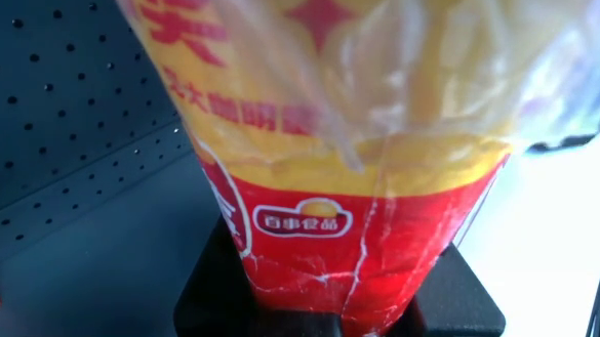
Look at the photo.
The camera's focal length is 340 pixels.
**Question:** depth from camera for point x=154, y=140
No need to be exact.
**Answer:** 14 in

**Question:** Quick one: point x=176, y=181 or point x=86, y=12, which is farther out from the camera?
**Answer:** point x=176, y=181

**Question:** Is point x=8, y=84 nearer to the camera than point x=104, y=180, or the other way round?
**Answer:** point x=8, y=84

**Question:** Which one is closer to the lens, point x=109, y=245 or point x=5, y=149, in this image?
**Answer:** point x=5, y=149

